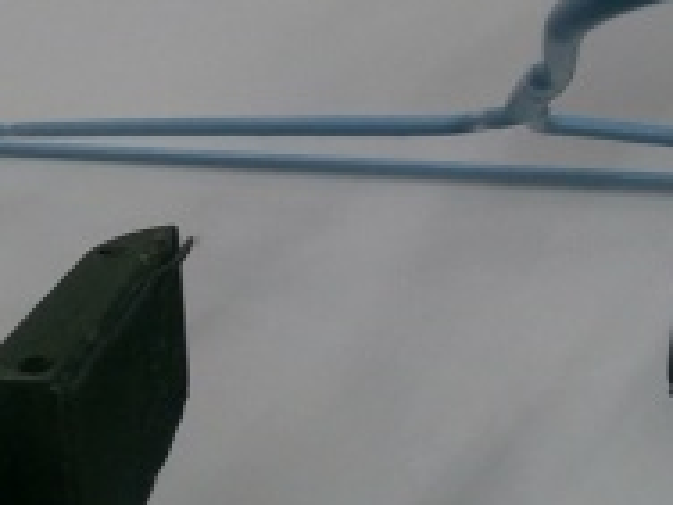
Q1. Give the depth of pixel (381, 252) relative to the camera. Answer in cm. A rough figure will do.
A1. around 23 cm

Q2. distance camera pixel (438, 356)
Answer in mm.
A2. around 206 mm

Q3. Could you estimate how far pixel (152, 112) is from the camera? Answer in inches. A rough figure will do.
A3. around 11 in

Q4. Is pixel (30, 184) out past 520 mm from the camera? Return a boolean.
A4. false

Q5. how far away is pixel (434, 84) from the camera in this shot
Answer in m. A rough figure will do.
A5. around 0.27 m

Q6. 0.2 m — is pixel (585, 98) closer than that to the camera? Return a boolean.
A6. false

